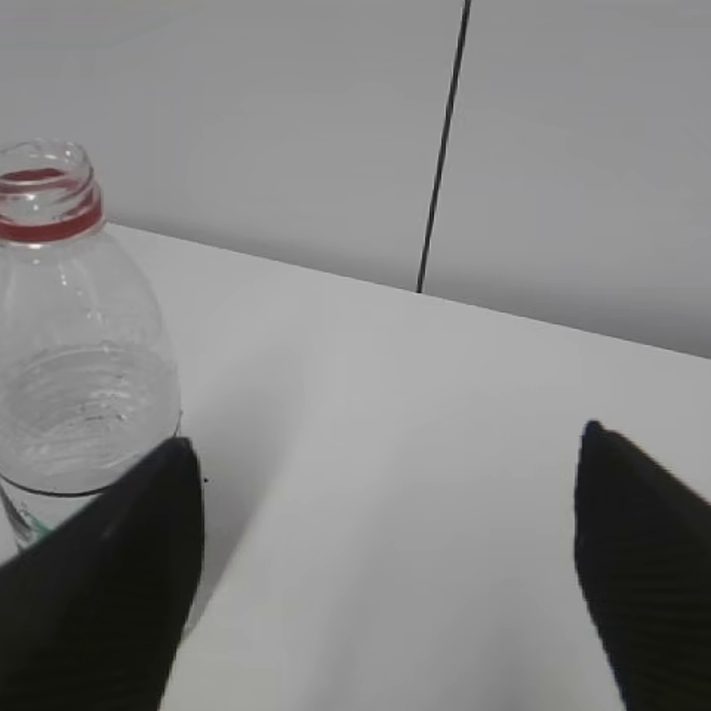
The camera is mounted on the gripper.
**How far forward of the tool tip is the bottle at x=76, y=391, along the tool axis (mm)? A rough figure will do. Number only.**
94

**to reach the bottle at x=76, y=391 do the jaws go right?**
No.

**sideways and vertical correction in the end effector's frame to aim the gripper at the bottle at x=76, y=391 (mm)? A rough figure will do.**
92 to the left, 34 down

